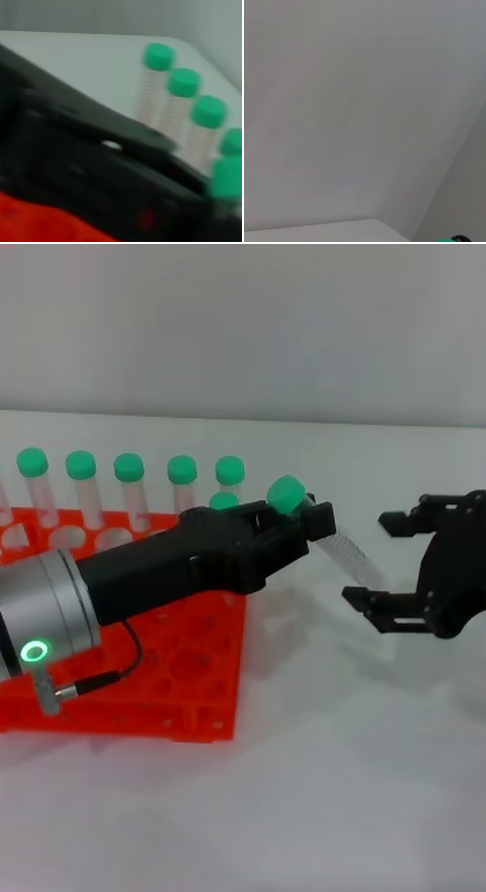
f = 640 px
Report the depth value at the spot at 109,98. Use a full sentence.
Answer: The picture puts the spot at 109,98 at a depth of 59.6 cm.
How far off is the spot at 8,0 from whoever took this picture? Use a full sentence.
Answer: Relative to the camera, the spot at 8,0 sits at a depth of 141.8 cm.
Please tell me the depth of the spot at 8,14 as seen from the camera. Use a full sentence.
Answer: The spot at 8,14 has a depth from the camera of 142.4 cm.
